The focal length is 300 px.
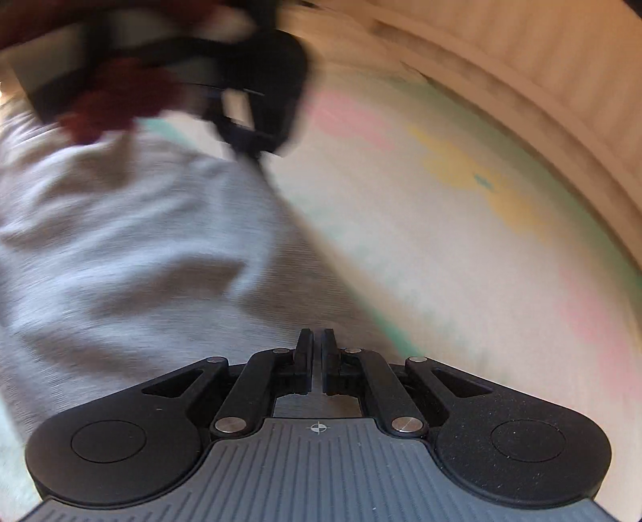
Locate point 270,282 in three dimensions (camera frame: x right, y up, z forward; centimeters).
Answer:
(-3.1, -0.6, 19.0)

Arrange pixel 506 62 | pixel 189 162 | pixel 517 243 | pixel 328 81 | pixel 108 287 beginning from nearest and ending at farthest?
pixel 108 287, pixel 189 162, pixel 517 243, pixel 328 81, pixel 506 62

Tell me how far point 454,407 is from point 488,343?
0.22 metres

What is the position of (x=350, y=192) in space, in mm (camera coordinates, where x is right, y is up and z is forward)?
(34, 87, 327)

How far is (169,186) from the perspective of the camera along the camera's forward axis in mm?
226

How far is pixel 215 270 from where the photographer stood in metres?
0.19

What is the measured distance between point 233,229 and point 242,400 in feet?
0.55

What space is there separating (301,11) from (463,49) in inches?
23.25

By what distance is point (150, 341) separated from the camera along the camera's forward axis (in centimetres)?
13.7

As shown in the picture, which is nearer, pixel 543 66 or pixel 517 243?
pixel 517 243

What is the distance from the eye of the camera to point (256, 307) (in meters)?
0.17

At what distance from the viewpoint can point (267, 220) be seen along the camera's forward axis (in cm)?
23.2

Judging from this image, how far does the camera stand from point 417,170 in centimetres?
42.3

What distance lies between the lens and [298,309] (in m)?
0.18

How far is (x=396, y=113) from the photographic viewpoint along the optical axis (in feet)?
1.90

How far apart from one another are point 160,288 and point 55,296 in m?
0.07

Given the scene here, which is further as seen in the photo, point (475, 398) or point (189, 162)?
point (189, 162)

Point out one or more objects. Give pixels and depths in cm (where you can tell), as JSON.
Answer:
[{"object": "pale wooden bed rail", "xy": [562, 80]}, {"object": "dark red glove", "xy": [108, 105], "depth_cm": 9.9}]
